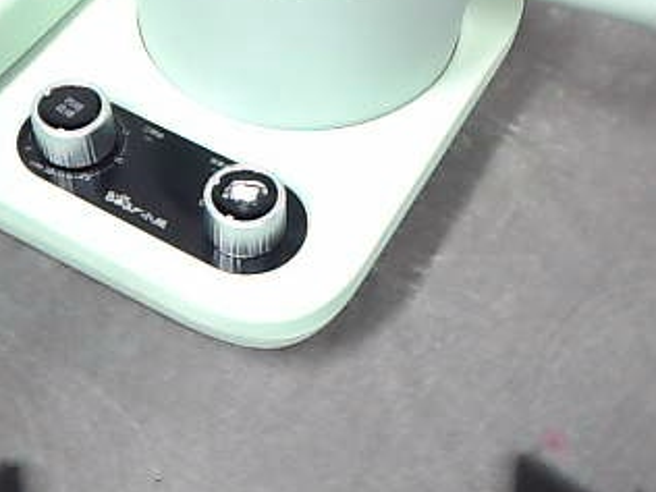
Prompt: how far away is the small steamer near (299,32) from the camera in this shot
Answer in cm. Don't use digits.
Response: Thirty-six centimetres.

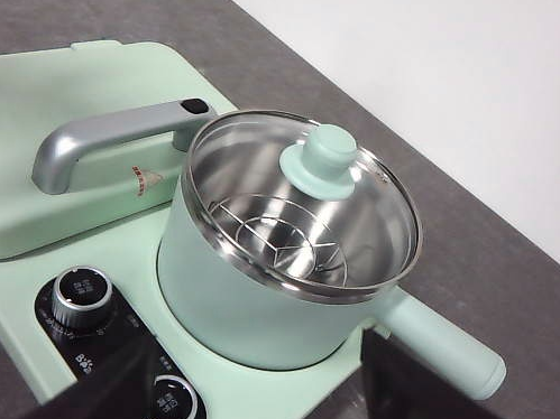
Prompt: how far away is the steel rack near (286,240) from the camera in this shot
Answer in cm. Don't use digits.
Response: Thirty-seven centimetres.

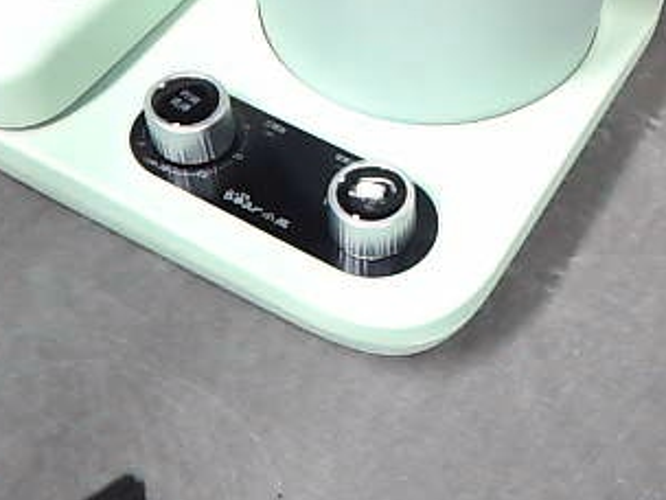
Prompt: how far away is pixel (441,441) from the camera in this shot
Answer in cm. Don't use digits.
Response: Thirty-nine centimetres.

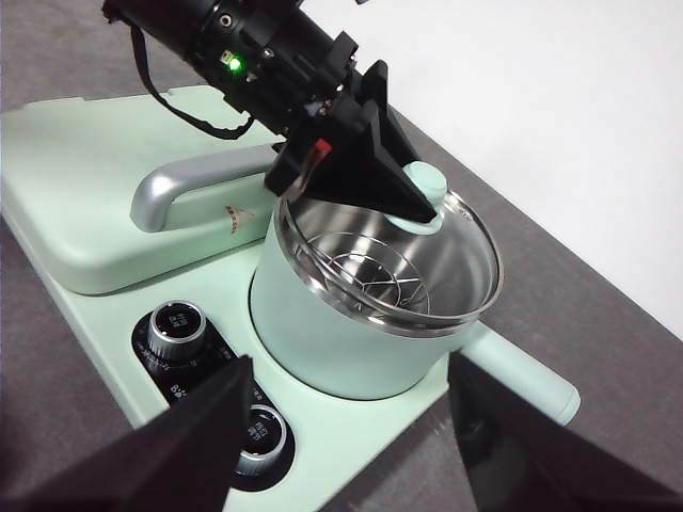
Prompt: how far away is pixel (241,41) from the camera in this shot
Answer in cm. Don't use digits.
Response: Twenty-four centimetres.

